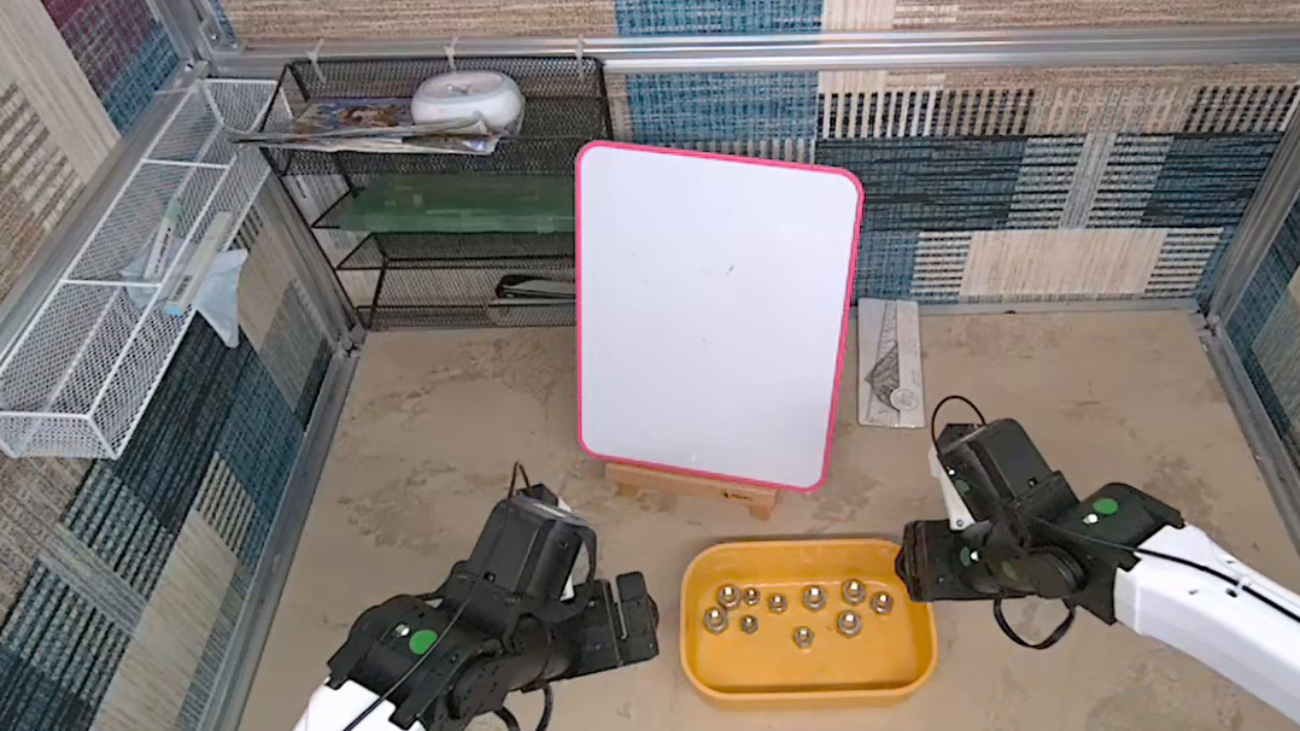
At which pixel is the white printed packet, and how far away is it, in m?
(890, 326), 1.204 m
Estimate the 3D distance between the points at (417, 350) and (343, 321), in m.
0.13
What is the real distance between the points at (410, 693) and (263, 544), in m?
0.69
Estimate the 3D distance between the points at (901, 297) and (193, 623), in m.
0.91
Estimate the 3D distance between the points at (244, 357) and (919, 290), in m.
0.84
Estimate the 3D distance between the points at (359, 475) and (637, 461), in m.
0.34
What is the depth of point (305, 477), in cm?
113.0
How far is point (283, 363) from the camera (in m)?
1.13
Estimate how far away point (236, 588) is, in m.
1.01
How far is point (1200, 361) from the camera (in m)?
1.19
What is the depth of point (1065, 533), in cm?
59.1
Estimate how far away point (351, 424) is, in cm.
112.7
